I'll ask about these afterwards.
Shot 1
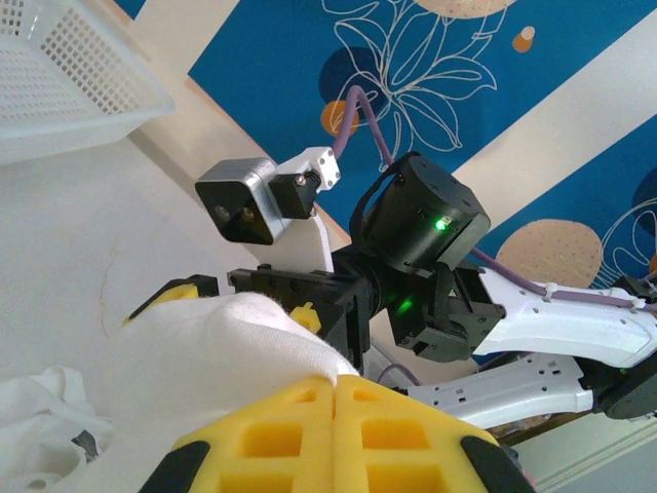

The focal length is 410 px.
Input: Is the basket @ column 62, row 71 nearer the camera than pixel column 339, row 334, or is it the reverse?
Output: pixel column 339, row 334
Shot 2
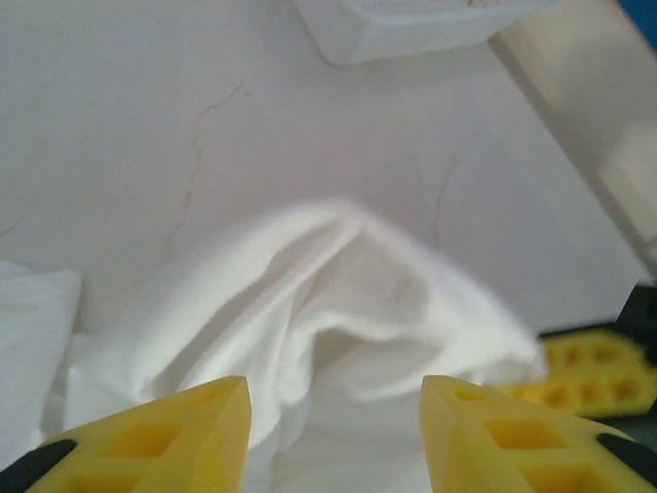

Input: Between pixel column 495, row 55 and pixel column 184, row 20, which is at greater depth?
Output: pixel column 495, row 55
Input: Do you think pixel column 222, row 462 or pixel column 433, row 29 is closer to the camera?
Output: pixel column 222, row 462
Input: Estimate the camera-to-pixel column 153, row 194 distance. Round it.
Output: 13 inches
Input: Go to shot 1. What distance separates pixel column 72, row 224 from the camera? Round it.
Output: 19 inches
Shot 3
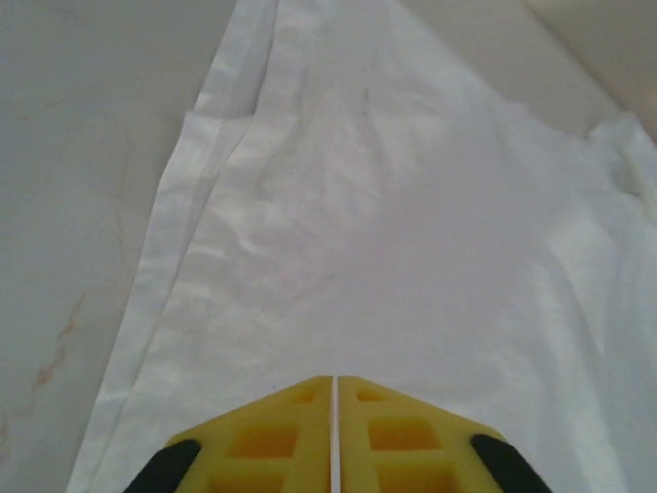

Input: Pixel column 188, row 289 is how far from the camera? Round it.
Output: 9 inches
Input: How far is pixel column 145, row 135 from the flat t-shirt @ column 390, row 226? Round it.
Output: 7 inches
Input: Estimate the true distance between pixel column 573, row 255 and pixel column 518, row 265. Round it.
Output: 3 inches
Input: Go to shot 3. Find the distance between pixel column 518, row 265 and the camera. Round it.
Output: 14 inches
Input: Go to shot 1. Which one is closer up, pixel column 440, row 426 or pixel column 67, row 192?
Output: pixel column 440, row 426
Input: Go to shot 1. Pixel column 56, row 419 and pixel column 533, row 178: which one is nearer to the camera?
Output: pixel column 56, row 419
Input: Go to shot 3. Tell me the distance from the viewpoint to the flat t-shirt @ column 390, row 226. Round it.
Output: 11 inches
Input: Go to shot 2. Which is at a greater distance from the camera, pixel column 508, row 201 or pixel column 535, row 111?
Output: pixel column 535, row 111
